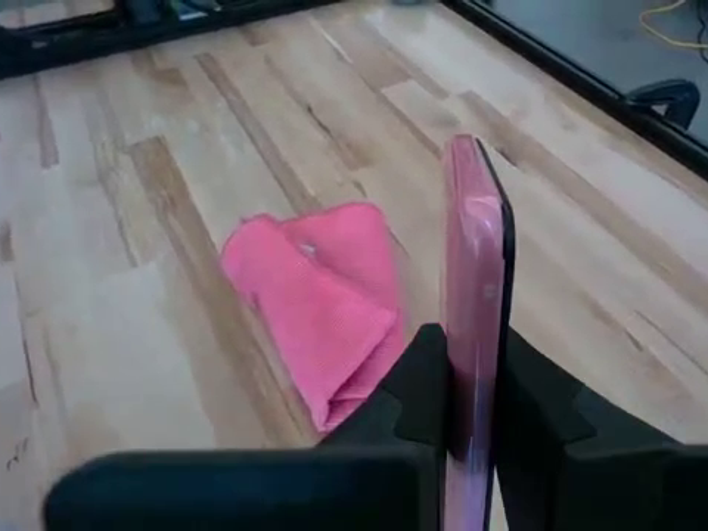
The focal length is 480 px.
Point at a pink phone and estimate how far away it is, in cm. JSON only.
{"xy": [480, 226], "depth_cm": 6.9}
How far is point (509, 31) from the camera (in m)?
0.586
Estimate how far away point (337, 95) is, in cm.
51.4
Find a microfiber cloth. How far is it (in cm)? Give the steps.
Position in the image: (306, 264)
Edge pixels: (272, 334), (392, 263)
Apparent size = √((392 - 272)² + (334 - 263)²) = 139 px
Physical size ≈ 9.2 cm
Distance = focal length · physical size / apparent size = 480 · 9.2 / 139 = 31.8 cm
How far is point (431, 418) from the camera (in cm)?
6.3
